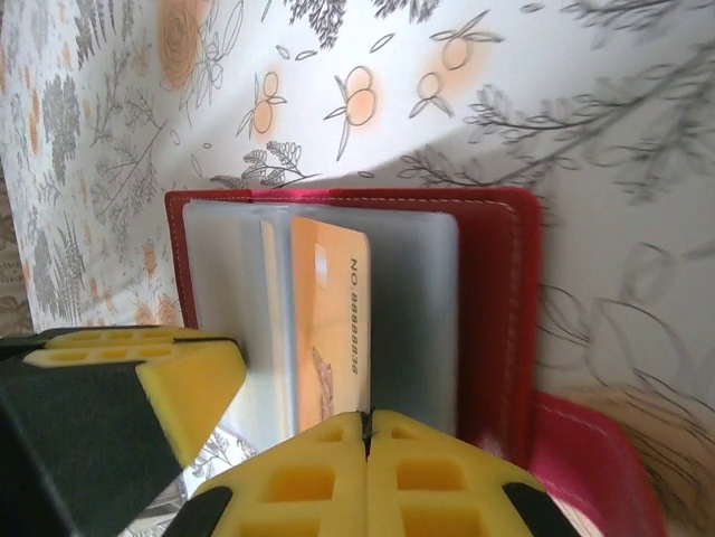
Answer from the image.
<question>Work out how far the orange card at [330, 323] is from the camera's viewpoint. I need it in cm. Leave out the unit.</question>
<answer>10.6</answer>
<question>Distance, the orange card at [330, 323] to the spot at [163, 119]? I need it in cm. Leave out the unit.</question>
<answer>15.9</answer>
<question>What is the true 3D distance from the spot at [69, 486] to the spot at [305, 218]? I need it in cm. Leave out the unit.</question>
<answer>9.7</answer>
<question>Depth reading at the spot at [305, 218]? I need it in cm. Leave out the unit.</question>
<answer>11.6</answer>
<question>i need the depth for the spot at [569, 141]
I need it in cm. Leave out the unit.</question>
<answer>8.0</answer>
<question>Estimate the camera's range to the spot at [373, 237]. I need it in cm. Leave out the unit.</question>
<answer>10.3</answer>
